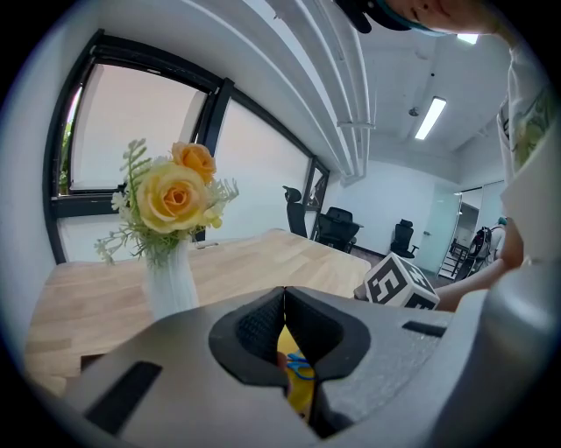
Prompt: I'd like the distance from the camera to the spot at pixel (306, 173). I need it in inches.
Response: The depth is 86.5 inches.

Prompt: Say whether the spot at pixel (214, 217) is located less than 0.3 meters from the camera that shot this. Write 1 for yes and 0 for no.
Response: 1

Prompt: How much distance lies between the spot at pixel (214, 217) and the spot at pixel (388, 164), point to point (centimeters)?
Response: 438.9 centimeters or so.

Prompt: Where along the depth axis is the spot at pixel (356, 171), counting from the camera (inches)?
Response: Approximately 119.5 inches.

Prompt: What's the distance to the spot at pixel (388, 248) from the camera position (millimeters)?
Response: It's about 3024 millimeters away.

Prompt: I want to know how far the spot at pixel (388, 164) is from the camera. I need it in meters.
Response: I'd estimate 2.892 meters.

